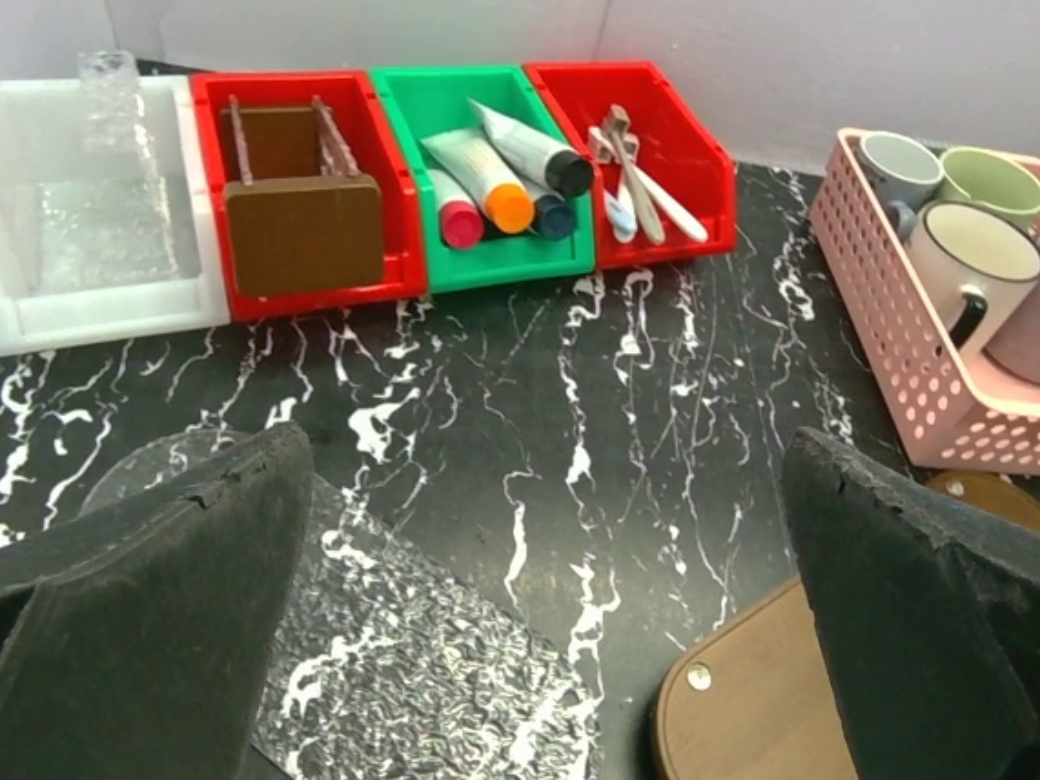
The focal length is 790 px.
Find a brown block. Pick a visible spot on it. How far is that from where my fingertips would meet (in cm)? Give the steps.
Where the fingertips would meet: pixel (545, 444), depth ~ 14.9 cm
Brown block: pixel (306, 223), depth ~ 41.2 cm
Ahead = object depth - fingertip depth = 41.2 - 14.9 = 26.3 cm
Right of the fingertips ~ -12.9 cm
Down from the fingertips ~ -8.4 cm
Total distance = sqrt(ahead**2 + right**2 + down**2) = sqrt(26.3**2 + (-12.9)**2 + (-8.4)**2) = 30.5 cm
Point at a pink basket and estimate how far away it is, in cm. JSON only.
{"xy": [982, 420], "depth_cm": 47.5}
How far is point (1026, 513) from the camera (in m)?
0.484
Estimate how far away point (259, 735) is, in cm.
34.9
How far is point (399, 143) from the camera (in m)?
0.522
